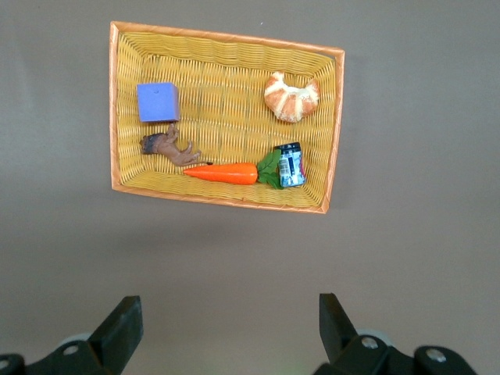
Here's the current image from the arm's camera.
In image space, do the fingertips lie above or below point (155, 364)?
above
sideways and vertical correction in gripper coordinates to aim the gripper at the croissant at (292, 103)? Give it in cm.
8.6 cm to the right, 16.6 cm up
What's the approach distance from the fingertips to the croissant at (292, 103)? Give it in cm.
38.9 cm
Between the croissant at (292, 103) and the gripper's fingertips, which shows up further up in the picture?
the croissant at (292, 103)
